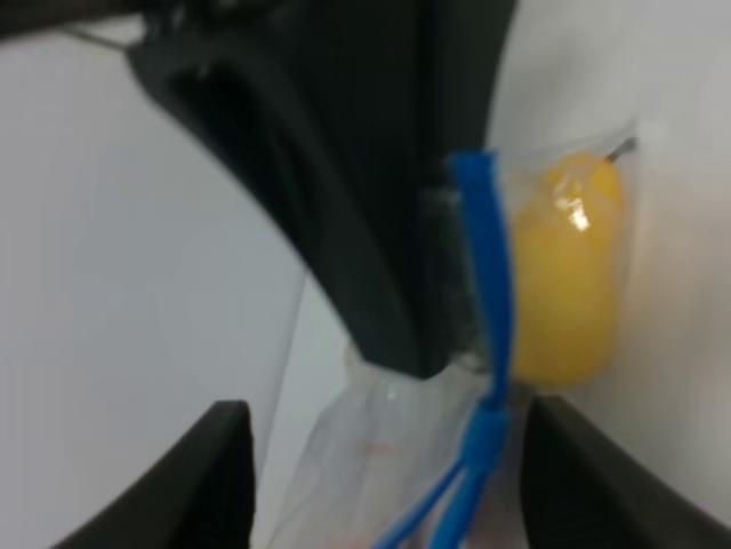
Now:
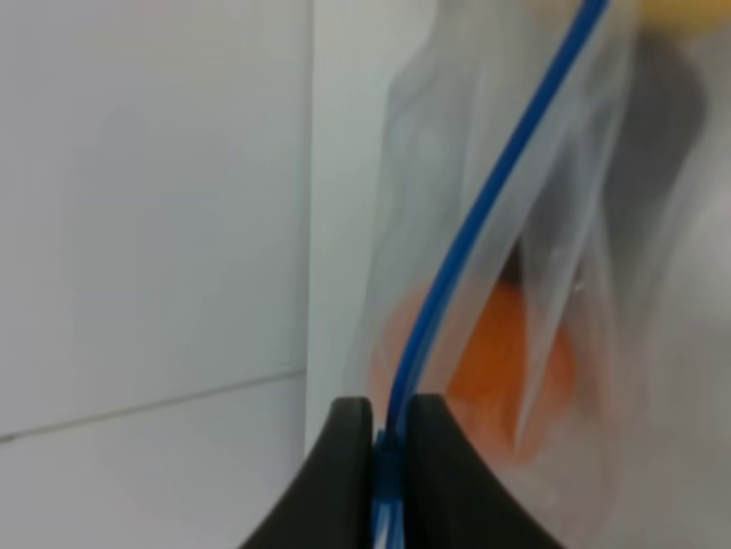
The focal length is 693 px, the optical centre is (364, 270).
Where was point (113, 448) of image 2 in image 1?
out of view
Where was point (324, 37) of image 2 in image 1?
[308, 309]
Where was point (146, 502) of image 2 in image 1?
out of view
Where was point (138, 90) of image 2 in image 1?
[141, 332]
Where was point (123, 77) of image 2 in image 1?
[132, 320]
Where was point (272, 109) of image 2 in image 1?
[252, 360]
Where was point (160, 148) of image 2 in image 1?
[146, 381]
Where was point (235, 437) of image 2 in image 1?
out of view
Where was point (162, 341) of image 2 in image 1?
out of view
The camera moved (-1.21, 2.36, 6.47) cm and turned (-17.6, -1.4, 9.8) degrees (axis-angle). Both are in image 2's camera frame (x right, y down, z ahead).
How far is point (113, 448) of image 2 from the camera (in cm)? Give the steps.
In image 1: out of view, so can't triangulate
Depth by eye ~ 50.8 cm
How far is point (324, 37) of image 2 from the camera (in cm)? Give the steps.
In image 1: (308, 309)
Lens distortion: small
Corrected for the turn = (308, 309) rotated by (17.6, 1.4, -9.8) degrees = (313, 101)
Disparity in y = 101 - 37 = 64 px
Pixels from centre = 101 - 270 = -169 px
Depth = (focal length * move down - pixels from centre * move ahead) / disparity = (693 * 2.36 - (-169) * 6.47) / 64 = (1635.48 - (-1093.43)) / 64 = 2728.91 / 64 = 42.6 cm
